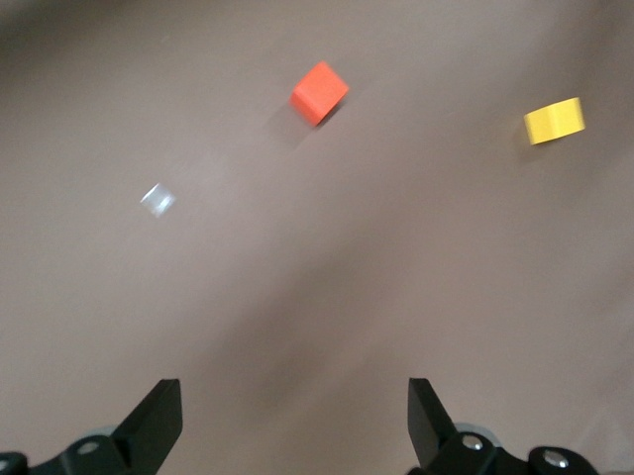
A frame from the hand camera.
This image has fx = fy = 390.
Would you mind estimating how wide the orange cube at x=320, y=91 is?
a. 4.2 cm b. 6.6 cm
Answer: b.
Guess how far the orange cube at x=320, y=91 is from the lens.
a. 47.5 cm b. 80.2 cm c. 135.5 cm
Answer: a.
